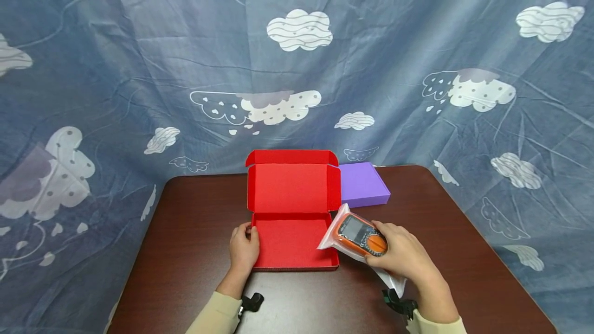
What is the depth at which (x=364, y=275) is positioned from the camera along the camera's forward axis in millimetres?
584

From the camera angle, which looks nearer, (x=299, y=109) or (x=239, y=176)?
(x=299, y=109)

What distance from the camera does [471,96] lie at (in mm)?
657

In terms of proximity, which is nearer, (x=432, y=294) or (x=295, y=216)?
(x=432, y=294)

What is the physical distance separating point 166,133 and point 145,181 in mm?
173

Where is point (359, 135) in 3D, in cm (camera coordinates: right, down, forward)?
(24.8, -12.4, 73.4)

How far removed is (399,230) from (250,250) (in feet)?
1.130

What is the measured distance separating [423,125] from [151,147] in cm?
84.7

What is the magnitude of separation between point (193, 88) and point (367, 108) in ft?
1.665

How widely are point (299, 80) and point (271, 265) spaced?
0.519 meters

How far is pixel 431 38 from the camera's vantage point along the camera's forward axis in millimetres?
517

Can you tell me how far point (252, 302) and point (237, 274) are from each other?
83 millimetres

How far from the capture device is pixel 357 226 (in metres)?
0.508

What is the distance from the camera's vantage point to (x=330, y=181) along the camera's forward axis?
637 millimetres

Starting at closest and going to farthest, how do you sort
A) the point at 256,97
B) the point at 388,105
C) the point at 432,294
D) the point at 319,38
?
the point at 432,294
the point at 319,38
the point at 256,97
the point at 388,105

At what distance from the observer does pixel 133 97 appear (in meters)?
0.504

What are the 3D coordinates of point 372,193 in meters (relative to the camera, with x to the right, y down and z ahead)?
(0.272, 0.090, 0.678)

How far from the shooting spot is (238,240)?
541 mm

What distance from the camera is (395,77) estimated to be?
1.971 ft

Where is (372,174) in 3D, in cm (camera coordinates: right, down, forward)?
(29.4, 2.6, 73.8)

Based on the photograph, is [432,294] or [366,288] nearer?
[432,294]

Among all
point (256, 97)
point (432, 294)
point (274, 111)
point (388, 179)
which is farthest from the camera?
point (388, 179)

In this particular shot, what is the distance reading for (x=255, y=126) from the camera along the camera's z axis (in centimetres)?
59.5
